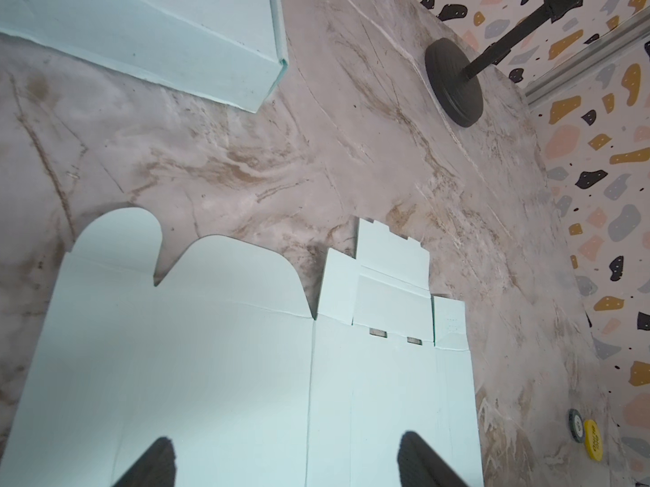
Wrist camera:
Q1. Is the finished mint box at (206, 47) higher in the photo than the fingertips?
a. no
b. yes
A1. b. yes

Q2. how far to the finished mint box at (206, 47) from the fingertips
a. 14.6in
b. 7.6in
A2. b. 7.6in

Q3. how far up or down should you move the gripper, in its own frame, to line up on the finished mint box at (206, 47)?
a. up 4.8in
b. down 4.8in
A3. a. up 4.8in

